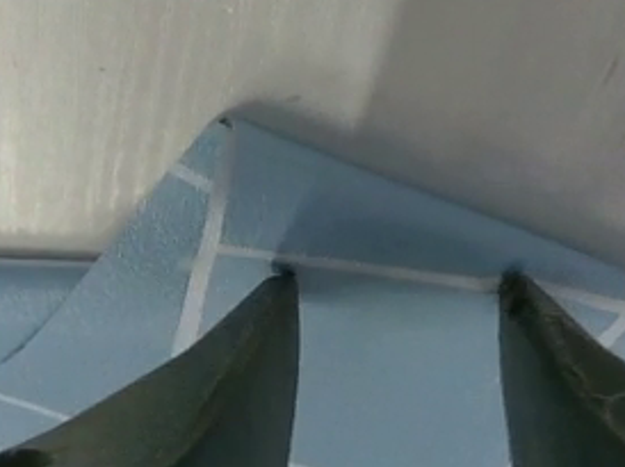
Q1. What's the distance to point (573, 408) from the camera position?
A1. 8.8 centimeters.

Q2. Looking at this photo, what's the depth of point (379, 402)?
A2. Close to 19.1 centimeters.

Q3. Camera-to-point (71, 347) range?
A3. Close to 18.4 centimeters.

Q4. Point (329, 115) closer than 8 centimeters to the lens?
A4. no

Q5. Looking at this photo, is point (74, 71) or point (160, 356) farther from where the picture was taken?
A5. I'd go with point (160, 356).

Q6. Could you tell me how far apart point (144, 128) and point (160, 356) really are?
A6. They're about 5.9 centimeters apart.

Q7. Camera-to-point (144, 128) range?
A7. The depth is 14.3 centimeters.

